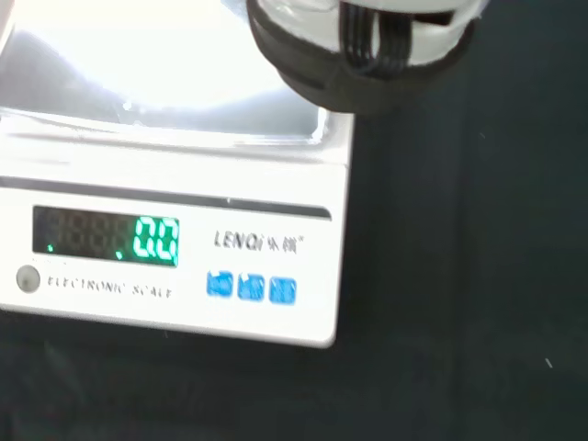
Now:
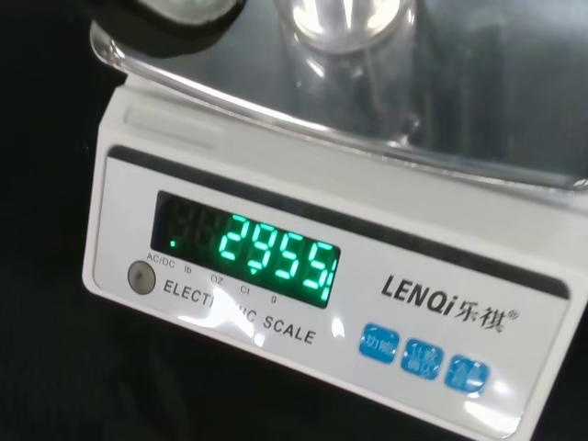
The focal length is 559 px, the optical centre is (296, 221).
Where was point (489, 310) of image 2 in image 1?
[285, 239]
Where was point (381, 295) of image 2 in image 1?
[214, 246]
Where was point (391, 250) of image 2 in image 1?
[214, 212]
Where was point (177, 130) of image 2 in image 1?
[41, 157]
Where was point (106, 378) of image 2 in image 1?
[9, 374]
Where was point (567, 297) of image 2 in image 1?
[330, 216]
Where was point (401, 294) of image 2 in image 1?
[227, 242]
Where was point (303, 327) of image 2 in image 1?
[163, 287]
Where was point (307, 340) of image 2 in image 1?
[167, 296]
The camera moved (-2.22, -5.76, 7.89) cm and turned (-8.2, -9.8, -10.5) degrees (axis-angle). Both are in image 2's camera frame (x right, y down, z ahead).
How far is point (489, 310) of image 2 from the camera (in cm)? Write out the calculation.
In image 1: (285, 239)
Lens distortion: small
Without the rotation = (285, 239) rotated by (8.2, 9.8, 10.5) degrees = (385, 165)
Parallax in y = 165 − 310 = -145 px
Pixels from centre = 165 − 221 = -56 px
Depth = (focal length × move down − pixels from centre × move ahead) / parallax = (559 × (-5.76) − (-56) × 7.89) / (-145) = (-3219.84 − (-441.84)) / (-145) = -2778 / (-145) = 19.2 cm
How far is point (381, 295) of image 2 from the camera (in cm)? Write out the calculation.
In image 1: (214, 246)
Lens distortion: small
Without the rotation = (214, 246) rotated by (8.2, 9.8, 10.5) degrees = (314, 160)
Parallax in y = 160 − 295 = -135 px
Pixels from centre = 160 − 221 = -61 px
Depth = (focal length × move down − pixels from centre × move ahead) / parallax = (559 × (-5.76) − (-61) × 7.89) / (-135) = (-3219.84 − (-481.29)) / (-135) = -2738.55 / (-135) = 20.3 cm
